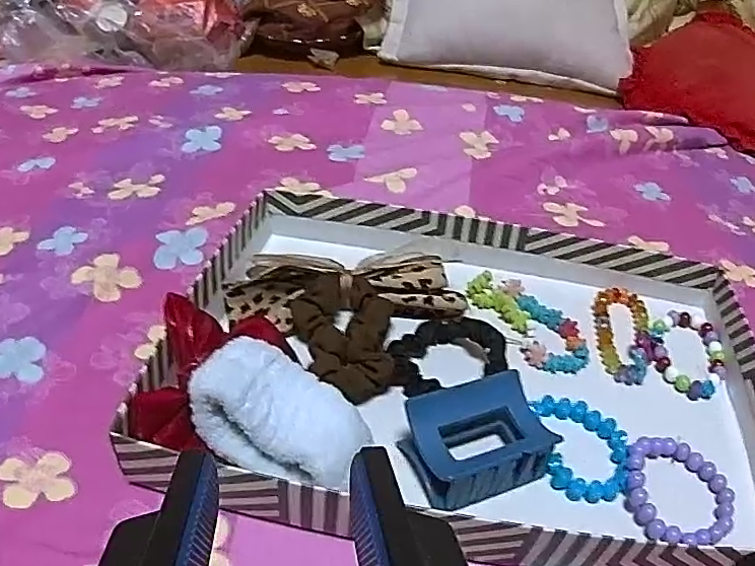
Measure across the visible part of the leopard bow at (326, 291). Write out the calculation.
Actual size ≈ 13.5 cm
Opposite edges: (224, 294), (449, 289)
Apparent size = √((449 − 224)² + (294 − 289)²) = 225 px
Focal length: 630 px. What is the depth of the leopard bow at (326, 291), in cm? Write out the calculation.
Depth = focal length × actual size / apparent size = 630 × 13.5 / 225 = 37.8 cm
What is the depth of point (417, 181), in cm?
49.1
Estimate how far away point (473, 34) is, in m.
0.848
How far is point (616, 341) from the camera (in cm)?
35.2
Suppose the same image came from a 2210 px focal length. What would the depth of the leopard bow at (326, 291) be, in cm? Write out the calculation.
Depth = focal length × actual size / apparent size = 2210 × 13.5 / 225 = 132.6 cm
